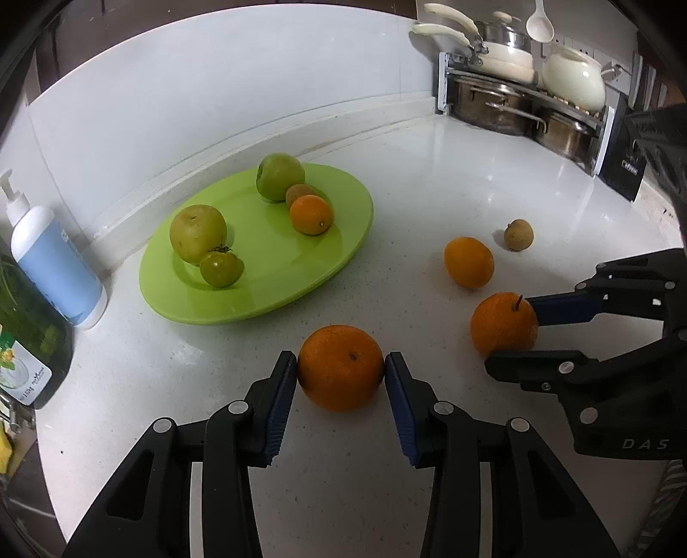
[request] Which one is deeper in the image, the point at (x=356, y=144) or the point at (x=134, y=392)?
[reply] The point at (x=356, y=144).
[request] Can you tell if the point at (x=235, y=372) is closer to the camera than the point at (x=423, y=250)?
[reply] Yes.
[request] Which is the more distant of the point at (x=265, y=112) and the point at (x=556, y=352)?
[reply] The point at (x=265, y=112).
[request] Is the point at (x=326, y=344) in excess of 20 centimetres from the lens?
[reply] No.
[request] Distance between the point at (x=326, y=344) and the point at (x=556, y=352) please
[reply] 10.2 centimetres.
